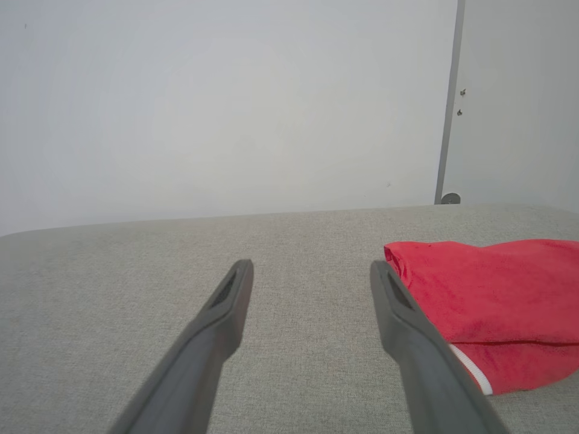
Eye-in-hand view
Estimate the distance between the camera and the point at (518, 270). 229 mm
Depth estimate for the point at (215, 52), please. 557 mm
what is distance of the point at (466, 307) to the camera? 218 mm
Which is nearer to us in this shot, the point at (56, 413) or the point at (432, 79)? the point at (56, 413)
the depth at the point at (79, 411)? 241 mm
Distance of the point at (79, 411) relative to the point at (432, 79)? 655 mm
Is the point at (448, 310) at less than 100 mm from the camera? no
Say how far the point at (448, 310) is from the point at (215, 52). 567 mm
